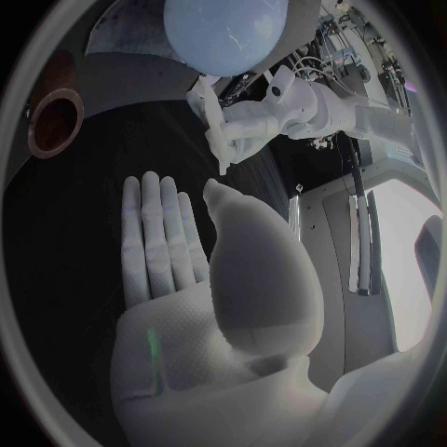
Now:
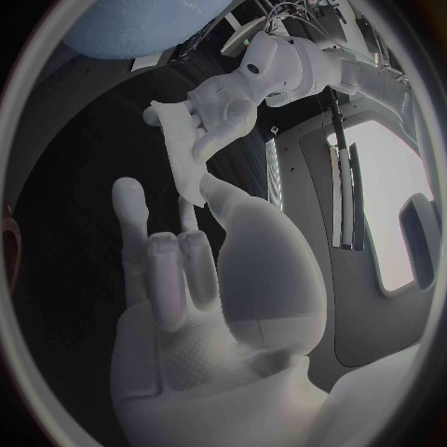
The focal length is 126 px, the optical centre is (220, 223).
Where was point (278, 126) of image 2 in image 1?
[303, 185]
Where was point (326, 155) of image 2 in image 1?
[347, 215]
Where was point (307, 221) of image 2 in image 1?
[323, 280]
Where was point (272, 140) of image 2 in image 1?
[296, 197]
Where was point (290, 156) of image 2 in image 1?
[312, 215]
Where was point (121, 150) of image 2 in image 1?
[162, 157]
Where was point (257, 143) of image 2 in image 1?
[282, 198]
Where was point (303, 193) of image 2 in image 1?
[321, 251]
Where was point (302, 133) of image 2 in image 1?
[325, 193]
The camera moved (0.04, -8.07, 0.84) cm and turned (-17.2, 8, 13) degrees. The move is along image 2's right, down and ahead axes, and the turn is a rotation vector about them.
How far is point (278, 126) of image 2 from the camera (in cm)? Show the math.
Match in image 1: (303, 185)
Lens distortion: too large to triangulate
Estimated depth ≈ 230.1 cm
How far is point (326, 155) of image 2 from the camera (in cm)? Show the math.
Match in image 1: (347, 215)
Lens distortion: too large to triangulate
Estimated depth ≈ 139.8 cm
